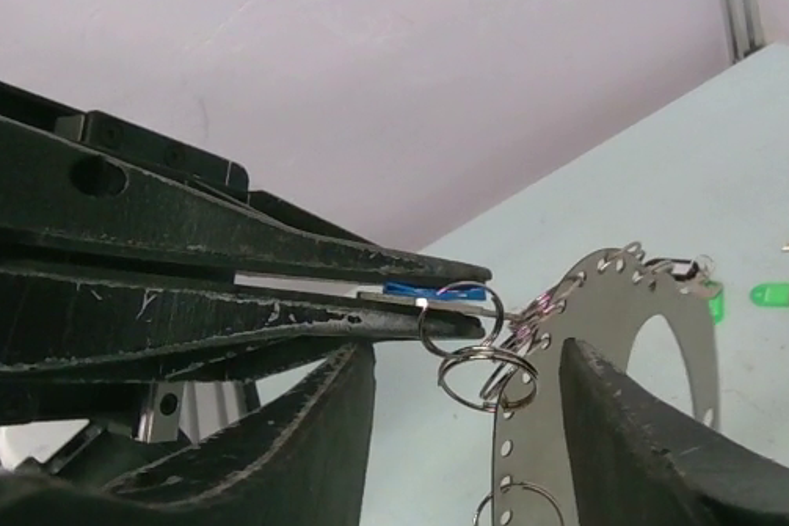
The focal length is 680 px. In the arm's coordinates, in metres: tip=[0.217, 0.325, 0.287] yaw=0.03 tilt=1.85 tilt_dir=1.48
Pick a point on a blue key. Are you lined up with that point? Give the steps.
Blue key: pixel (414, 291)
Where the gripper would land if lowered straight down: (516, 450)
Offset right in the image ≈ -0.005 m
Offset up in the image ≈ 0.003 m
Image right, in the arm's axes = (cos(yaw), sin(yaw)) = (cos(0.03), sin(0.03)) = (1.000, 0.030)
Image up, in the arm's axes = (-sin(yaw), cos(yaw)) = (-0.030, 1.000)
Move = offset right × image right + offset up × image up = -0.005 × (1.000, 0.030) + 0.003 × (-0.030, 1.000) = (-0.005, 0.003) m
Goal = tip + move = (0.217, 0.325) + (-0.005, 0.003) = (0.212, 0.328) m
Distance to move = √((-0.005)² + 0.003²) = 0.006 m
Lined up (within 0.02 m)? 0.006 < 0.02, so yes
